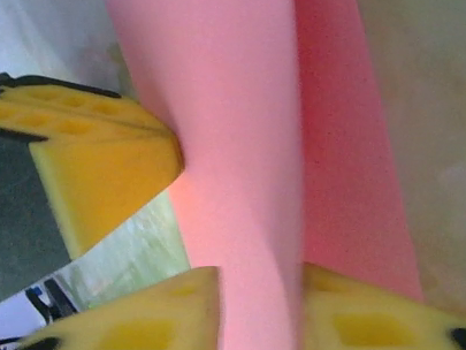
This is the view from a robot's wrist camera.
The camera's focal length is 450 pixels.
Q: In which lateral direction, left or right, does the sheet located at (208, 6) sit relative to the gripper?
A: left
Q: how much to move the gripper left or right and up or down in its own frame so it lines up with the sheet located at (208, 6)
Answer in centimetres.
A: left 1.1, up 5.0
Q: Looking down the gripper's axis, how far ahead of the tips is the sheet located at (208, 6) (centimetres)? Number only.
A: 3.7
